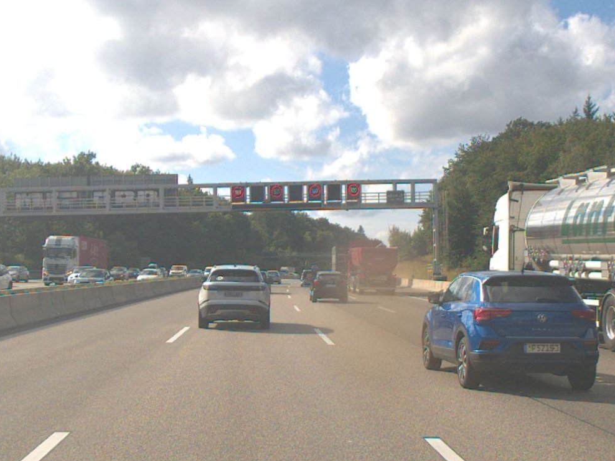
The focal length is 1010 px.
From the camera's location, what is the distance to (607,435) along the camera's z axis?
968 cm

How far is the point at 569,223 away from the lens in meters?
22.4

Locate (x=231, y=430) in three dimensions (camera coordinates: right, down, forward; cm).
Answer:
(-74, 185, 971)

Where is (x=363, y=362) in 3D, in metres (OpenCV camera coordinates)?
(0.96, 2.15, 17.21)

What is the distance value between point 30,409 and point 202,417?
197 cm

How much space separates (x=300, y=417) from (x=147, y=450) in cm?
240

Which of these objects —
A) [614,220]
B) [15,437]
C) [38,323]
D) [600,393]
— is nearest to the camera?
[15,437]

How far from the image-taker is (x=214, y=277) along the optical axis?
24.9m

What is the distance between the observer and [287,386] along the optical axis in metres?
13.5

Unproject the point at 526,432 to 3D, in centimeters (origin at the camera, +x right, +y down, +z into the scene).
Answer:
(214, 188, 985)

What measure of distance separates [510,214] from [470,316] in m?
14.0

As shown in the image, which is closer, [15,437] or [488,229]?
[15,437]

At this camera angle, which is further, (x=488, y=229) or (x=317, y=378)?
(x=488, y=229)

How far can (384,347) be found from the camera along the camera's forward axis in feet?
67.1

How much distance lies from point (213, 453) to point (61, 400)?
3929 mm

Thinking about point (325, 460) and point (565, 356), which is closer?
point (325, 460)

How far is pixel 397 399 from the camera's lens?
12.2 m

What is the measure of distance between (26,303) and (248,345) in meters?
9.04

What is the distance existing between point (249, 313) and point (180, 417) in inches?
544

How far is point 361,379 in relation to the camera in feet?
47.6

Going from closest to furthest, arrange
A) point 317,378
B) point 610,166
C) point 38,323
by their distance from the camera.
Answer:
point 317,378 < point 610,166 < point 38,323

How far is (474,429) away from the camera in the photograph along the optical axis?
9.92 m

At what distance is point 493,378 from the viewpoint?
1229cm
